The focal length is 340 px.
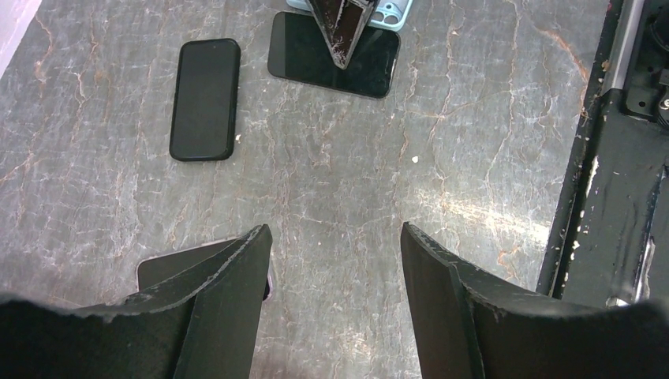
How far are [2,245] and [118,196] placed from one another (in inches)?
6.08

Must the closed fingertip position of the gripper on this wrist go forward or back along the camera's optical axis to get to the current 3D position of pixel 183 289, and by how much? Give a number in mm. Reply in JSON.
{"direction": "back", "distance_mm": 69}

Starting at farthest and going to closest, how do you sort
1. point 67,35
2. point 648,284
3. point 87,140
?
point 67,35, point 87,140, point 648,284

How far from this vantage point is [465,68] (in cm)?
38.2

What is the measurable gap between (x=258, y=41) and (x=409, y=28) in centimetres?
18.3

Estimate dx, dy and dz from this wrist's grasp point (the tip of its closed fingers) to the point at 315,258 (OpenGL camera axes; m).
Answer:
(-0.024, -0.054, -0.212)

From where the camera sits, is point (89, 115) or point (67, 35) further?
point (67, 35)

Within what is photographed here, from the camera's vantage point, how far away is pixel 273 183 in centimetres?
38.2

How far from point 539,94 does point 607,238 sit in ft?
0.53

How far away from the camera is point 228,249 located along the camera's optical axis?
0.11 meters

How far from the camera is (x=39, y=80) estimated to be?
0.45 meters

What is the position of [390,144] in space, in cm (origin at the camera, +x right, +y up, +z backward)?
(5.5, 5.0, -37.5)

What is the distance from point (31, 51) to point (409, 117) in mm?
509

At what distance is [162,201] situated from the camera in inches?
15.49

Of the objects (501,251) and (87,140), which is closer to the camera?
(501,251)

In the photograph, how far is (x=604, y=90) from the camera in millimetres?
361

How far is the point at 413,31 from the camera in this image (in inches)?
15.63

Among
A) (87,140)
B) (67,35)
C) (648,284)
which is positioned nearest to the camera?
(648,284)

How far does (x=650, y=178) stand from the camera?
0.34 m

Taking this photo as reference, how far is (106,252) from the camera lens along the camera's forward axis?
390 millimetres

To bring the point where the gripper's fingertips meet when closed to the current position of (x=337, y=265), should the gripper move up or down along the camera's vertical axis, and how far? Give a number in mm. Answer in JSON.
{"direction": "down", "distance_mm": 60}

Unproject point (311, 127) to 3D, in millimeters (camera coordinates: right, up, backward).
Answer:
(-33, 71, -390)

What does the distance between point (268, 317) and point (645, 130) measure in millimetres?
433

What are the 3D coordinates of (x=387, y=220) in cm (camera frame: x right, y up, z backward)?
(5.0, -3.2, -36.0)

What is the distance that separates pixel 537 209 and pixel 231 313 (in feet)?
1.12

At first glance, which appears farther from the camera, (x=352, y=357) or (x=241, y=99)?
(x=241, y=99)

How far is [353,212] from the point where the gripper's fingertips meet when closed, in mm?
217
